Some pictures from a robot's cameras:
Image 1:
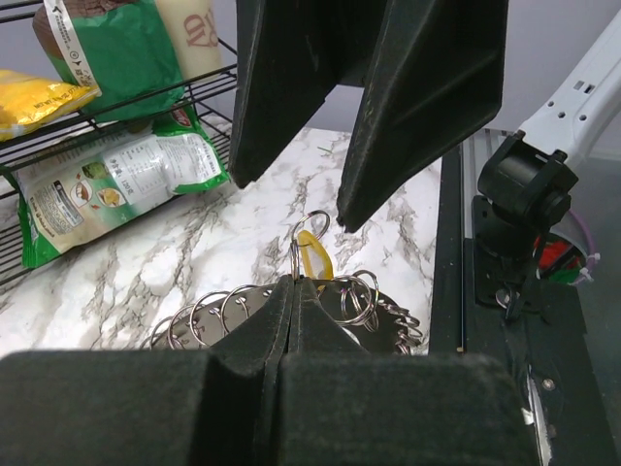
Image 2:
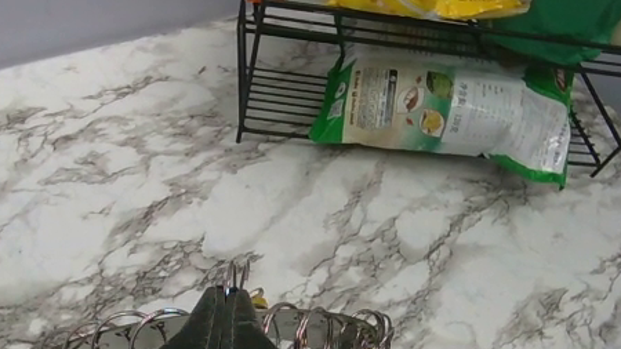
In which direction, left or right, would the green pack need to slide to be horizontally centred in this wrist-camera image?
Left
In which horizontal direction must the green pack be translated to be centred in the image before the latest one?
Right
